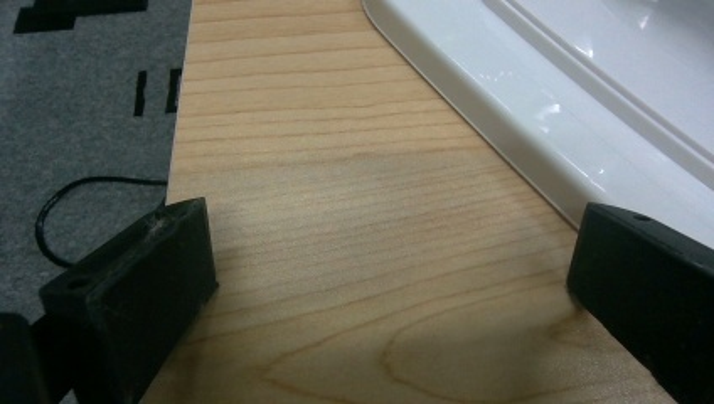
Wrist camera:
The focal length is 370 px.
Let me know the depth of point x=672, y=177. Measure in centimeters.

10.5 centimeters

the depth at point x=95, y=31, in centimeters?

98.8 centimeters

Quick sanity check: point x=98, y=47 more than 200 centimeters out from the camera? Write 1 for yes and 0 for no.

0

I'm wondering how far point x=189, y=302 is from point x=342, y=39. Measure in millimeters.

106 millimeters

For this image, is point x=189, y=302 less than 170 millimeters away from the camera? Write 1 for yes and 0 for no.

1

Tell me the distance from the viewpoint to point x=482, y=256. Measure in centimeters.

10.2 centimeters

